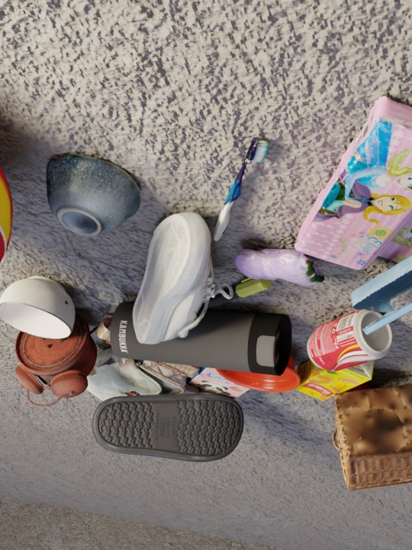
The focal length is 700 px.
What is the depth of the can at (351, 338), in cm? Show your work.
Edge pixels: (307, 351), (390, 328)
Physical size across the view ~ 11.2 cm
Size in pixels = sqrt((390 - 307)**2 + (351 - 328)**2) = 86 px
Distance from the camera = focal length * physical size / size in pixels = 700 * 11.2 / 86 = 91.2 cm
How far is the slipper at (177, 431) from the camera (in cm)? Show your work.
Edge pixels: (92, 426), (243, 426)
Physical size across the view ~ 25.0 cm
Size in pixels = 243 - 92 = 151 px
Distance from the camera = focal length * physical size / size in pixels = 700 * 25.0 / 151 = 115.9 cm
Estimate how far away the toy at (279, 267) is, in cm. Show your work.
Edge pixels: (235, 265), (323, 276)
Physical size across the view ~ 10.1 cm
Size in pixels = sqrt((323 - 235)**2 + (276 - 265)**2) = 89 px
Distance from the camera = focal length * physical size / size in pixels = 700 * 10.1 / 89 = 79.4 cm
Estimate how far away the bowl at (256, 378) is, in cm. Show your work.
Edge pixels: (217, 372), (293, 358)
Physical size across the view ~ 11.6 cm
Size in pixels = sqrt((293 - 217)**2 + (372 - 358)**2) = 77 px
Distance from the camera = focal length * physical size / size in pixels = 700 * 11.6 / 77 = 105.5 cm
